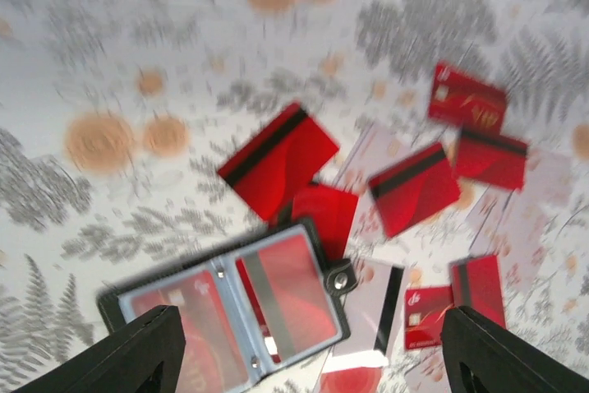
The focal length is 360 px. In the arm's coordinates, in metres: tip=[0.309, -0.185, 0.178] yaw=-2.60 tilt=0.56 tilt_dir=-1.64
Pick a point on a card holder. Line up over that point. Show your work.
Card holder: at (254, 293)
Where the gripper would land: (235, 249)
Offset right in the image ≈ 0.013 m
Offset up in the image ≈ -0.033 m
Image right, in the arm's axes = (cos(yaw), sin(yaw)) = (cos(-2.60), sin(-2.60)) = (-0.857, -0.516)
Image up, in the arm's axes = (-sin(yaw), cos(yaw)) = (0.516, -0.857)
Move = offset right * image right + offset up * image up = 0.013 * (-0.857, -0.516) + (-0.033) * (0.516, -0.857) = (-0.028, 0.022) m
Target = tip + move = (0.309, -0.185) + (-0.028, 0.022) = (0.281, -0.163) m
Distance to move = sqrt((-0.028)^2 + 0.022^2) = 0.036 m
Lined up before moving (within 0.02 m)? 0.036 >= 0.02, so no
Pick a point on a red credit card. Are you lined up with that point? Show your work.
Red credit card: at (271, 168)
Where the gripper would land: (235, 249)
Offset right in the image ≈ 0.028 m
Offset up in the image ≈ 0.059 m
Image right, in the arm's axes = (cos(yaw), sin(yaw)) = (cos(-2.60), sin(-2.60)) = (-0.857, -0.516)
Image up, in the arm's axes = (-sin(yaw), cos(yaw)) = (0.516, -0.857)
Move = offset right * image right + offset up * image up = 0.028 * (-0.857, -0.516) + 0.059 * (0.516, -0.857) = (0.006, -0.065) m
Target = tip + move = (0.309, -0.185) + (0.006, -0.065) = (0.315, -0.250) m
Distance to move = sqrt(0.006^2 + (-0.065)^2) = 0.065 m
Lined up (within 0.02 m)? 0.065 >= 0.02, so no
